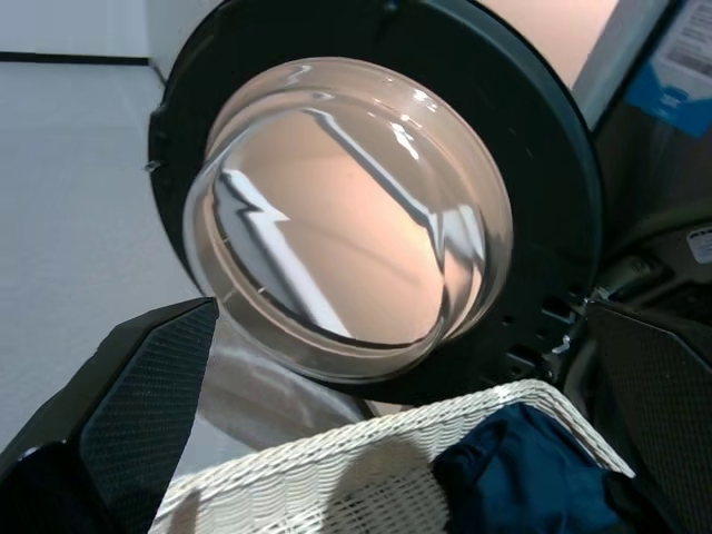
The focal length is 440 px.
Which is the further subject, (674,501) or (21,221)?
(21,221)

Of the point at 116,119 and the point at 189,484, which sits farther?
the point at 116,119

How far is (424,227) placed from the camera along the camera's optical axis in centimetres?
32.5

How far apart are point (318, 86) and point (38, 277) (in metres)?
0.777

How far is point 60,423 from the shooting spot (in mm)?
62

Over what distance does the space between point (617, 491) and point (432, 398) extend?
19.0cm

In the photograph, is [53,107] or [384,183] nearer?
[384,183]

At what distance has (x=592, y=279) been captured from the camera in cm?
34.0

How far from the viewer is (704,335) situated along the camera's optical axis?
76 millimetres

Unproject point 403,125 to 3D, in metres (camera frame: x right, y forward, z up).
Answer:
(0.035, 0.301, 0.101)

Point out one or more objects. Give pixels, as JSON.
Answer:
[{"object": "round glass door", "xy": [356, 211]}]

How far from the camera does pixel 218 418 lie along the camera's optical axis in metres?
0.698

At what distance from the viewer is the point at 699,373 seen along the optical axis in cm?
7.2

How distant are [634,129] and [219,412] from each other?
665mm

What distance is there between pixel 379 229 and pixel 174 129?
0.221 m

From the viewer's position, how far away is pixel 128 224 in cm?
98.2

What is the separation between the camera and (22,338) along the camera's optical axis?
71.7 centimetres

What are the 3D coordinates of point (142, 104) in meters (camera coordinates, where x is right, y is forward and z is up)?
(-0.685, 1.412, 0.545)
